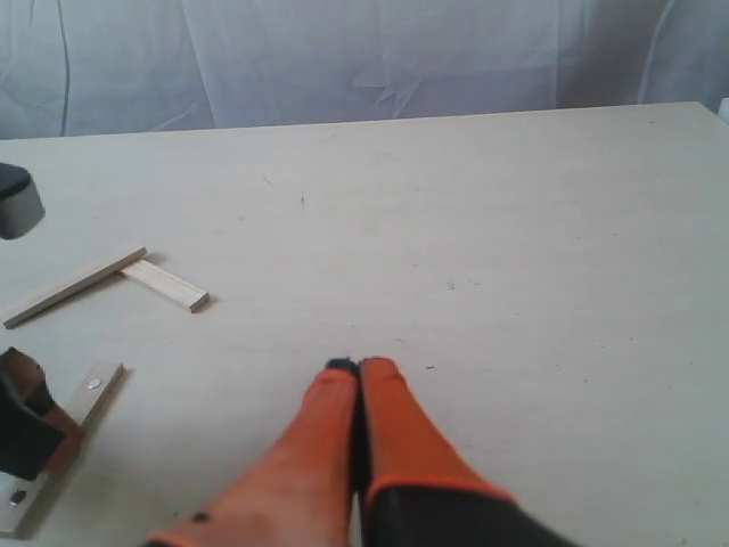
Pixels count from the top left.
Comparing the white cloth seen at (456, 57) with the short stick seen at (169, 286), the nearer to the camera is the short stick.
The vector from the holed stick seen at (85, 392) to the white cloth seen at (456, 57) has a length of 57.7 cm.
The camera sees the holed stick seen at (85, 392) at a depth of 35.2 cm.
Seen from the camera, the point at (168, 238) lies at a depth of 49.2 cm.
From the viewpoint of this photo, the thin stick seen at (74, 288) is 42.9 cm away.
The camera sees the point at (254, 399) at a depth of 33.8 cm.
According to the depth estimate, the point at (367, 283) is 42.2 cm from the camera.
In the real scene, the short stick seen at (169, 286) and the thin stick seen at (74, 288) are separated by 7.3 cm, point to point.
